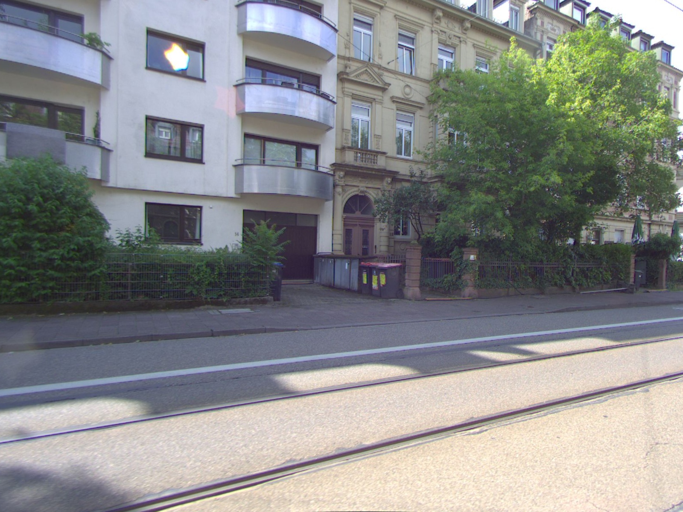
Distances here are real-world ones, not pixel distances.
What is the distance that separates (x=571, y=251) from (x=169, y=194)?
16.1 metres

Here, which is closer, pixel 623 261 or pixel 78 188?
pixel 78 188

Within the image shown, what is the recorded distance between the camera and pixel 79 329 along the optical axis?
24.7 ft

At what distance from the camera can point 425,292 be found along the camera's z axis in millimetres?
14711

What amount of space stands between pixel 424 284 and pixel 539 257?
15.3ft

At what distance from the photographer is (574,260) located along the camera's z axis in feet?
57.2

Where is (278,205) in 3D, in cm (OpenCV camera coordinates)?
(-251, -198, 1732)

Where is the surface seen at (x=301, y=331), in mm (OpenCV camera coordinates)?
(-764, 1390, 8134)

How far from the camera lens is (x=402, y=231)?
829 inches

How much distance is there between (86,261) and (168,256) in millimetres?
1670

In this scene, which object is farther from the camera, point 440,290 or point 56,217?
point 440,290

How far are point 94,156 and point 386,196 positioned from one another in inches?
404

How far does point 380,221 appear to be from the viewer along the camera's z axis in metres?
19.4

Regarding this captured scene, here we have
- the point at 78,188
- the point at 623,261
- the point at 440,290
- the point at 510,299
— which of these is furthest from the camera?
the point at 623,261

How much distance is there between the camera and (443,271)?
610 inches

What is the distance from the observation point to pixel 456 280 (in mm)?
14738

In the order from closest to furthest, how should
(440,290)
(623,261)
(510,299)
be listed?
(510,299) < (440,290) < (623,261)

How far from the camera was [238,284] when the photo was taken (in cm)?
1108

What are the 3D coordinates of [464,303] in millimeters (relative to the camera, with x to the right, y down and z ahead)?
(3700, 1363, 12423)

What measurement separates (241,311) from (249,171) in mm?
7524

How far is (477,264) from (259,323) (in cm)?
915

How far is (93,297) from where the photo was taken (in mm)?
9612

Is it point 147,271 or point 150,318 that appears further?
point 147,271
